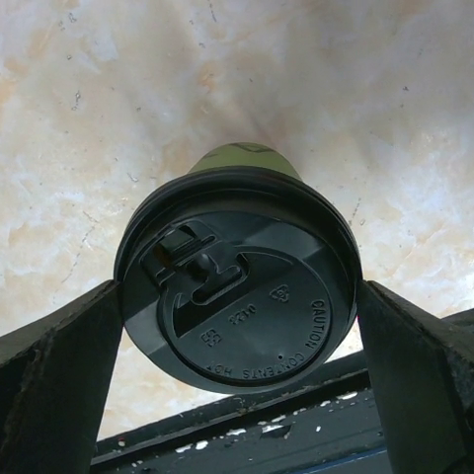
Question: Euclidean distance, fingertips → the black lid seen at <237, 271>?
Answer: 1.3 cm.

